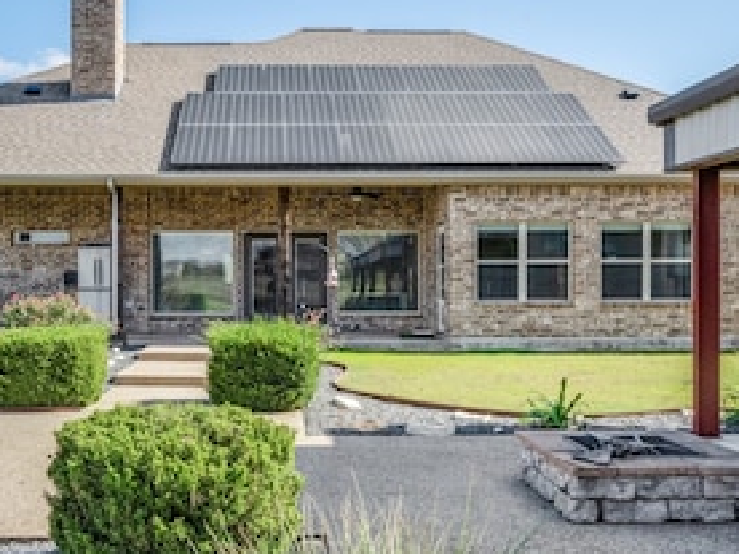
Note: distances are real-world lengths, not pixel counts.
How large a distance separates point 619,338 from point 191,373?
8565mm

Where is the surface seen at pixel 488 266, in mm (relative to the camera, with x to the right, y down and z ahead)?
(2194, -202, 16250)

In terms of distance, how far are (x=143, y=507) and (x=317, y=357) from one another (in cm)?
590

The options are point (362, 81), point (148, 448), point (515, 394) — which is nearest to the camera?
point (148, 448)

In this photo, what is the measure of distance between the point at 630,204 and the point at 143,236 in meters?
9.57

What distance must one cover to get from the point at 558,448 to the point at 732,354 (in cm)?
1084

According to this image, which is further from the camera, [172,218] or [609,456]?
[172,218]

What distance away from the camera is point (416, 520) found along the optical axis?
5056mm

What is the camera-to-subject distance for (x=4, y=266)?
16.8 meters

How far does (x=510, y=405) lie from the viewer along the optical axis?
9791 mm

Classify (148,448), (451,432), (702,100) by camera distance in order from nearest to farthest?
(148,448)
(702,100)
(451,432)

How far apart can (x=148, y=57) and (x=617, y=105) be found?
11.7m

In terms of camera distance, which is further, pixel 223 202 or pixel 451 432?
pixel 223 202

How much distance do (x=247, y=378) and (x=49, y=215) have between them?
9.79 metres

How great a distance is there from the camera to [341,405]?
9923mm

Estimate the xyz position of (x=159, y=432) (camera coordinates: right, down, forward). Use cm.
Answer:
(-102, 75, 401)

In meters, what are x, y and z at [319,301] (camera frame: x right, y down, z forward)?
(-1.07, 0.50, 17.55)

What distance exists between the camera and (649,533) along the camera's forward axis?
510cm

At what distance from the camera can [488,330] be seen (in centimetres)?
1615

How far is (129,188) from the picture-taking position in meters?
17.0

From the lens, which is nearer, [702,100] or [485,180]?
[702,100]

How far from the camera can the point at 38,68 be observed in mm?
21672

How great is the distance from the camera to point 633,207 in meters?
16.4
